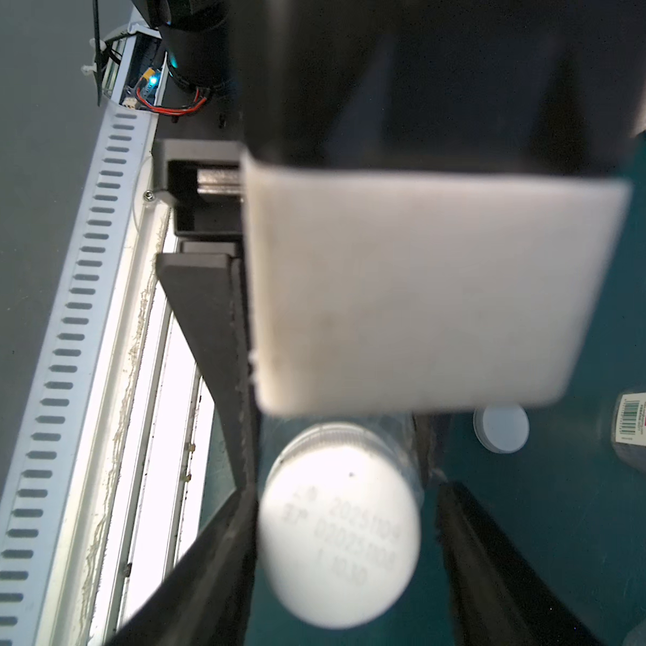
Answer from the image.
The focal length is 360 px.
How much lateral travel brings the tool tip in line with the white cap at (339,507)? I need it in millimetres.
1 left
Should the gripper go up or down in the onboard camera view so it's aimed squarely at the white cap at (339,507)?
up
